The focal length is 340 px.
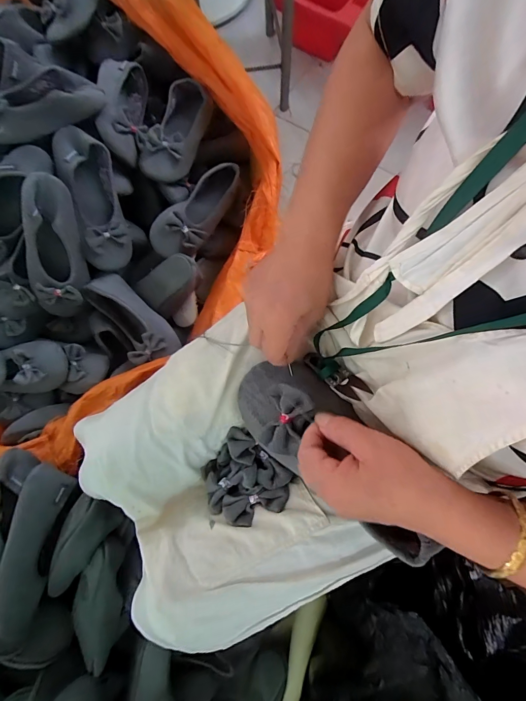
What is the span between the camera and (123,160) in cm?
66.5

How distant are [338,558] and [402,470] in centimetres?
16.3

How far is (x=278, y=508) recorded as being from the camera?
371 millimetres

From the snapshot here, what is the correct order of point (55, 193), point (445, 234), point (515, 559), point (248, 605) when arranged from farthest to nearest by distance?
1. point (55, 193)
2. point (248, 605)
3. point (515, 559)
4. point (445, 234)

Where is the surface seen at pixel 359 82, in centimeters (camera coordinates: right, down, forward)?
(8.0, -22.2, 28.3)

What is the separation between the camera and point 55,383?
670 mm

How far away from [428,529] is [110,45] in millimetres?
1010

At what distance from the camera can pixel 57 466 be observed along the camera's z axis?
0.612 m

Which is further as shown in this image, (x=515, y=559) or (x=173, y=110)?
(x=173, y=110)

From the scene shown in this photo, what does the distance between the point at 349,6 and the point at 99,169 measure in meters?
0.892

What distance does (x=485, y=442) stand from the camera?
8.25 inches

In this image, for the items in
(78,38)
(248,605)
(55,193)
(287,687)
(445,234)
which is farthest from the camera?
(78,38)

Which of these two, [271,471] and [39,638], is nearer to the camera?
[271,471]

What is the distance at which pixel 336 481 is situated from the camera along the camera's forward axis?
260 mm

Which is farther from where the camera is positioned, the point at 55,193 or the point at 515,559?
the point at 55,193

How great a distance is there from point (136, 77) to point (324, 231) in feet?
2.279

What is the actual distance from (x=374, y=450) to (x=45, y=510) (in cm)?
55.3

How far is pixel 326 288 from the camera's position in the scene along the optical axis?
1.054 feet

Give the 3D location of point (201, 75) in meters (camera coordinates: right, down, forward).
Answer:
(-0.125, -0.565, 0.701)

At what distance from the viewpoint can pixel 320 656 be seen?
0.551 metres

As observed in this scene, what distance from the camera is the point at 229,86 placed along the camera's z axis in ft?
2.184

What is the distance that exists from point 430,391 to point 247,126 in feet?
2.217

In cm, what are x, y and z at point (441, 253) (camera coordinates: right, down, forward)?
(10.2, -5.6, 19.5)
